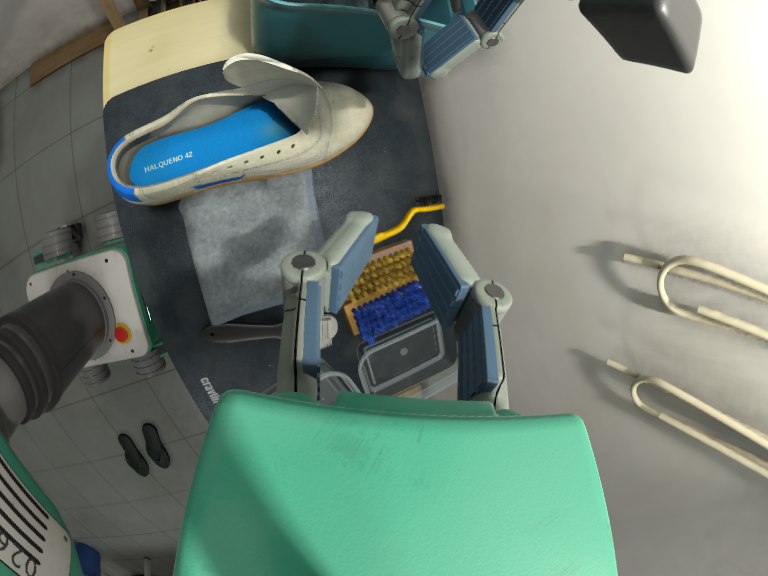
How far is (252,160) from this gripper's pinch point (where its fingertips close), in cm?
17.0

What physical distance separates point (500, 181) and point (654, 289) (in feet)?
0.645

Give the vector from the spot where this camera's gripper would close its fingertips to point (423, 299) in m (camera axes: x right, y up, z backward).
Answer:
(0.045, -0.030, -0.247)

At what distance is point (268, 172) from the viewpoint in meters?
0.247

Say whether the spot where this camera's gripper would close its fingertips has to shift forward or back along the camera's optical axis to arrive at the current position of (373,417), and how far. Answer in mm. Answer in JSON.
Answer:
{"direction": "back", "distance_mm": 83}

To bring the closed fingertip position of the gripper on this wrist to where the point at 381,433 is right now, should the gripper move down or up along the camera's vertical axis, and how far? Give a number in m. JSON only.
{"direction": "down", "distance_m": 0.038}

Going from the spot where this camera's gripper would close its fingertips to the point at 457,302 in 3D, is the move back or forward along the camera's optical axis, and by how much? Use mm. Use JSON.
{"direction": "back", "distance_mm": 24}

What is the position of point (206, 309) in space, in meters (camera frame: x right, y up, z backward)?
(-0.203, -0.025, -0.296)

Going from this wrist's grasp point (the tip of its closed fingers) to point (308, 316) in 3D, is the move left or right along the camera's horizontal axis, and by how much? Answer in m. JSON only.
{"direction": "left", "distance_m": 0.025}

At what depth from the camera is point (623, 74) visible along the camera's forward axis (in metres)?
0.128

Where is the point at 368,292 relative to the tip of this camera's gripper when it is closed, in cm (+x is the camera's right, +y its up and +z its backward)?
(-2.3, -2.1, -22.6)

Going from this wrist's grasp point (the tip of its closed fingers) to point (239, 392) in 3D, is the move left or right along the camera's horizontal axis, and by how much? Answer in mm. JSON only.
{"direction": "left", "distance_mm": 28}

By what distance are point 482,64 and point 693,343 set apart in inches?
13.25

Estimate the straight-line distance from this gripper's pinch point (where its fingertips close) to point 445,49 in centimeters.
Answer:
12.6

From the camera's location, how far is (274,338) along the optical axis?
0.326 meters

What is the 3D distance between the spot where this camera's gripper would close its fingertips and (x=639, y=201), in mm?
205

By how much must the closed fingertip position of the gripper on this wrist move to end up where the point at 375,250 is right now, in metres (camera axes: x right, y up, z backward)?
(-0.015, 0.031, -0.238)

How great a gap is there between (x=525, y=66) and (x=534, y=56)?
15 millimetres

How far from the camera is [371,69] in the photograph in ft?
0.992

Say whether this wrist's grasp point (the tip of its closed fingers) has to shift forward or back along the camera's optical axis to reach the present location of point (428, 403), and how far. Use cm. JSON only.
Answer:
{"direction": "back", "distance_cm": 7.4}
